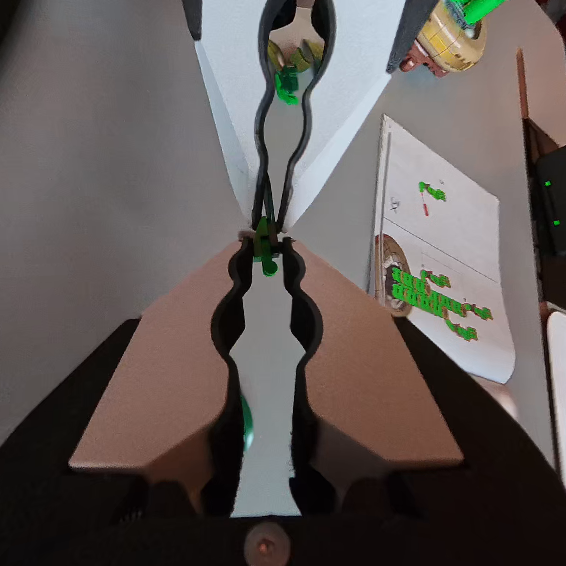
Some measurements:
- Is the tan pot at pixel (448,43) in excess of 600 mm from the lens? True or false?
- false
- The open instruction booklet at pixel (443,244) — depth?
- 346 mm
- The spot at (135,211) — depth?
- 194 mm
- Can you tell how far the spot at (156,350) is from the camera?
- 86 mm
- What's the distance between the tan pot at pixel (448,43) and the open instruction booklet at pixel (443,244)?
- 168 mm
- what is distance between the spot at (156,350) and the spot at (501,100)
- 552 mm
